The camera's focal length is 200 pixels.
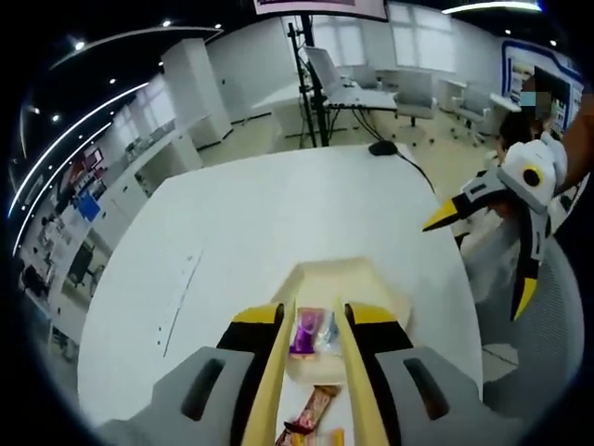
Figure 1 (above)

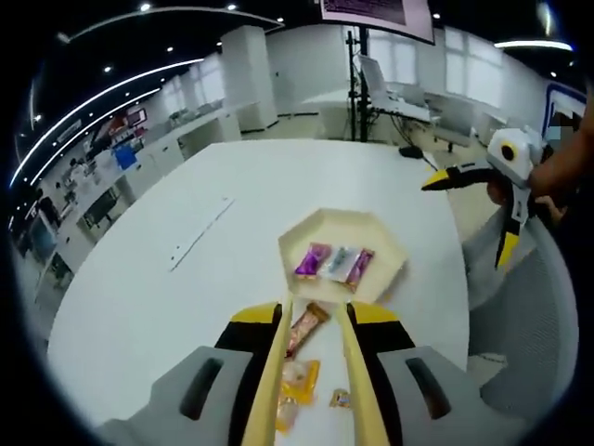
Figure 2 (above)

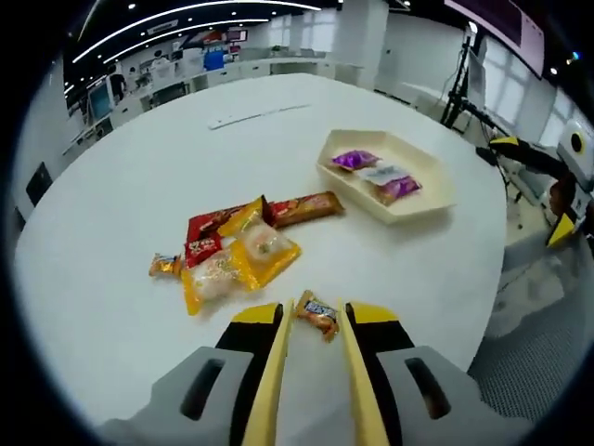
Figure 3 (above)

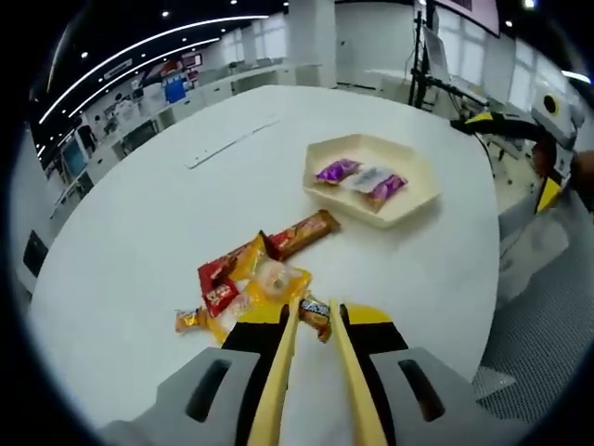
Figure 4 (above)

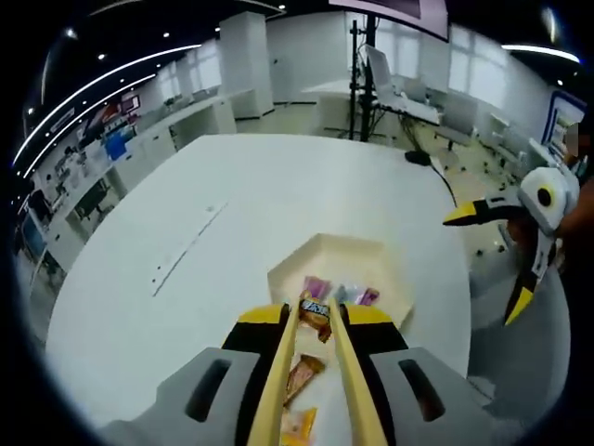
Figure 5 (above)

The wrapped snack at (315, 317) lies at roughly 111 millimetres from the camera.
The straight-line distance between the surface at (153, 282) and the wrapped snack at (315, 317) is 399 millimetres.
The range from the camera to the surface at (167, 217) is 447 millimetres.
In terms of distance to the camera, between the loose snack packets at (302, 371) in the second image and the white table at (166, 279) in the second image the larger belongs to the white table.
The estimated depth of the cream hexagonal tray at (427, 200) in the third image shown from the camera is 251 millimetres.
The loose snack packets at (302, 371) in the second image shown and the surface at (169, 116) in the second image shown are 6800 millimetres apart.
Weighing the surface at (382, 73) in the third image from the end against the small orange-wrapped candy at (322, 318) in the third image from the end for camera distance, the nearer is the small orange-wrapped candy at (322, 318) in the third image from the end.
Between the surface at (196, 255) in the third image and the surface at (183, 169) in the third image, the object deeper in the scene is the surface at (183, 169) in the third image.
